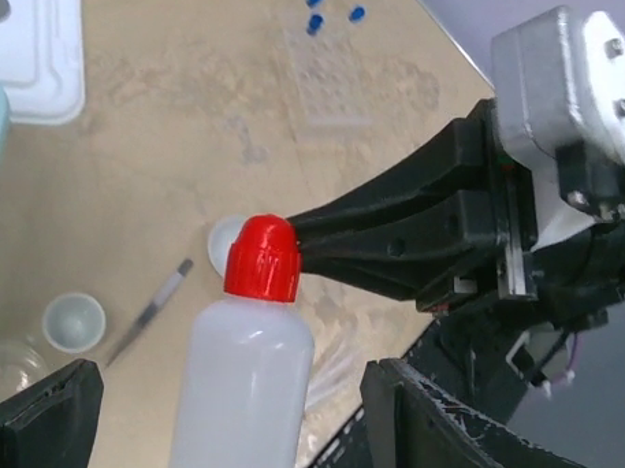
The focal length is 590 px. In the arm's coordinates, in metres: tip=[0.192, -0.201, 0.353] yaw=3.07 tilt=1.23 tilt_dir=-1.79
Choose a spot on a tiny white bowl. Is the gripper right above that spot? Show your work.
Tiny white bowl: at (75, 315)
Going straight down, the gripper lands at: (96, 457)
Gap right in the picture ≈ -0.028 m
Gap up in the picture ≈ 0.100 m
Picture right, in the arm's axes = (cos(yaw), sin(yaw)) = (cos(3.07), sin(3.07)) = (-0.997, 0.072)
Picture up, in the arm's axes = (-sin(yaw), cos(yaw)) = (-0.072, -0.997)
Move = gap right · picture right + gap up · picture up = -0.028 · (-0.997, 0.072) + 0.100 · (-0.072, -0.997) = (0.021, -0.102) m
Goal = tip + move = (0.192, -0.201) + (0.021, -0.102) = (0.213, -0.303) m
Distance to move = √(0.021² + (-0.102)²) = 0.104 m
Lined up (within 0.02 m)? 0.104 ≥ 0.02, so no
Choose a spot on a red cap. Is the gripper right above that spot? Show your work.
Red cap: at (264, 263)
Going straight down, the gripper lands at: (96, 457)
Gap right in the picture ≈ 0.037 m
Gap up in the picture ≈ 0.067 m
Picture right, in the arm's axes = (cos(yaw), sin(yaw)) = (cos(3.07), sin(3.07)) = (-0.997, 0.072)
Picture up, in the arm's axes = (-sin(yaw), cos(yaw)) = (-0.072, -0.997)
Move = gap right · picture right + gap up · picture up = 0.037 · (-0.997, 0.072) + 0.067 · (-0.072, -0.997) = (-0.042, -0.064) m
Goal = tip + move = (0.192, -0.201) + (-0.042, -0.064) = (0.150, -0.265) m
Distance to move = √((-0.042)² + (-0.064)²) = 0.077 m
Lined up (within 0.02 m)? 0.077 ≥ 0.02, so no
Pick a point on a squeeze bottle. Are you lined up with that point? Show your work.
Squeeze bottle: at (252, 342)
Going straight down, the gripper lands at: (96, 457)
Gap right in the picture ≈ 0.034 m
Gap up in the picture ≈ 0.032 m
Picture right, in the arm's axes = (cos(yaw), sin(yaw)) = (cos(3.07), sin(3.07)) = (-0.997, 0.072)
Picture up, in the arm's axes = (-sin(yaw), cos(yaw)) = (-0.072, -0.997)
Move = gap right · picture right + gap up · picture up = 0.034 · (-0.997, 0.072) + 0.032 · (-0.072, -0.997) = (-0.036, -0.029) m
Goal = tip + move = (0.192, -0.201) + (-0.036, -0.029) = (0.156, -0.230) m
Distance to move = √((-0.036)² + (-0.029)²) = 0.046 m
Lined up (within 0.02 m)? 0.046 ≥ 0.02, so no
